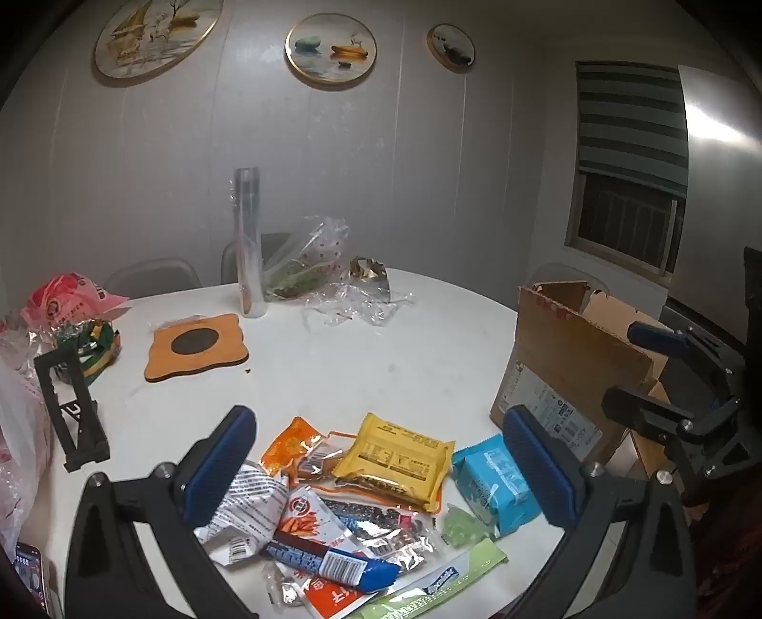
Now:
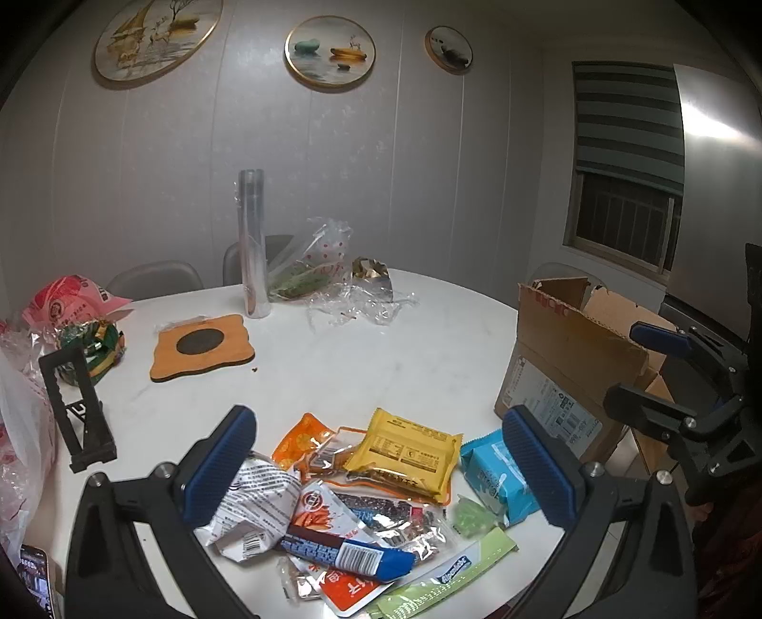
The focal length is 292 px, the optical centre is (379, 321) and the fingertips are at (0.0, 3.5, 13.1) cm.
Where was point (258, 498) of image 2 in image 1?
[244, 504]
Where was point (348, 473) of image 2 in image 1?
[337, 479]
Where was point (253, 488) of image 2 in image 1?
[239, 493]
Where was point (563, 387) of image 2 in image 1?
[562, 393]
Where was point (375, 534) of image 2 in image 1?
[360, 543]
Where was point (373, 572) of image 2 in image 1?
[356, 582]
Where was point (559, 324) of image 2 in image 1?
[559, 328]
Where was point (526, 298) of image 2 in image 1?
[526, 301]
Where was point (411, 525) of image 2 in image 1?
[399, 534]
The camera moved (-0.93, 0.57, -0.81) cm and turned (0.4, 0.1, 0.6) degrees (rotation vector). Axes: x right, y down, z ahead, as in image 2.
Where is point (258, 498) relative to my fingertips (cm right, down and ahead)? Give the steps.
Match in image 1: (244, 504)
Lens distortion: too large to triangulate
Estimated depth ~ 17.8 cm
Right of the camera ~ -9.2 cm
Down from the camera ~ 13.4 cm
Offset = (right, down, depth) - fingertips = (-9.2, 13.4, 17.8) - (0.0, 3.5, 13.1) = (-9.2, 9.9, 4.7) cm
If I closed now, would that point be between the fingertips? no
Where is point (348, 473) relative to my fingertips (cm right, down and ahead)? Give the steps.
Match in image 1: (337, 479)
Lens distortion: too large to triangulate
Estimated depth ~ 25.0 cm
Right of the camera ~ -2.9 cm
Down from the camera ~ 14.4 cm
Offset = (right, down, depth) - fingertips = (-2.9, 14.4, 25.0) - (0.0, 3.5, 13.1) = (-2.9, 10.9, 11.9) cm
If I closed now, would that point be between the fingertips? no
